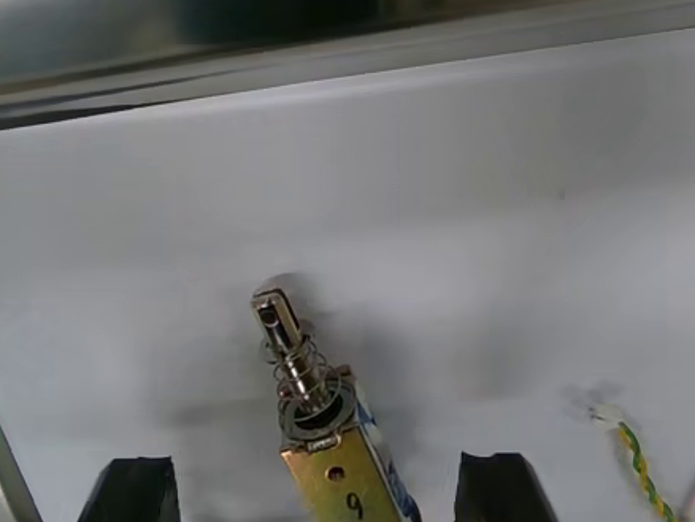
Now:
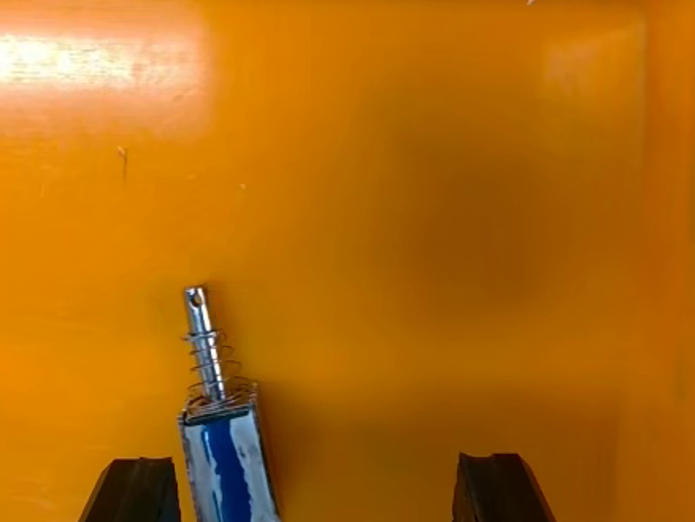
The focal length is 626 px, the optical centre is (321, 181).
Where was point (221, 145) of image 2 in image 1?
out of view
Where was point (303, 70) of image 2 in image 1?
out of view
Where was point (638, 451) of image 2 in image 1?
out of view
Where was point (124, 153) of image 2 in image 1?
out of view
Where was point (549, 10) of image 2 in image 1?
out of view
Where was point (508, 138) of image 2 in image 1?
out of view
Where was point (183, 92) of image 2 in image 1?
out of view
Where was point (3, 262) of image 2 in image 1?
out of view
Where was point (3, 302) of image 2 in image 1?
out of view
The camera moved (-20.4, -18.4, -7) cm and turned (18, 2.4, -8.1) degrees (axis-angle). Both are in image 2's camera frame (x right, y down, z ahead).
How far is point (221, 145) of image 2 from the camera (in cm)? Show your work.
In image 1: out of view, so can't triangulate
Depth by eye ≈ 13.0 cm
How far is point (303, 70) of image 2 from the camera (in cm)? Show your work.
In image 1: out of view, so can't triangulate
Depth by eye ≈ 13.0 cm
